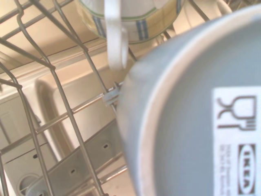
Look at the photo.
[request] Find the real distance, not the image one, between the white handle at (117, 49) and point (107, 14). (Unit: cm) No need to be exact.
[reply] 2 centimeters
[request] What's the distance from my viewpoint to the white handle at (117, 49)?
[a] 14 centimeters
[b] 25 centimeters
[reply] [a] 14 centimeters
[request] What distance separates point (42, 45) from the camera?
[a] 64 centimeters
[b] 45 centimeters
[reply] [b] 45 centimeters
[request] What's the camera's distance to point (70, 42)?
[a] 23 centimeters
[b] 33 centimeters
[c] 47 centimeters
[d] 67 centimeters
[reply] [c] 47 centimeters
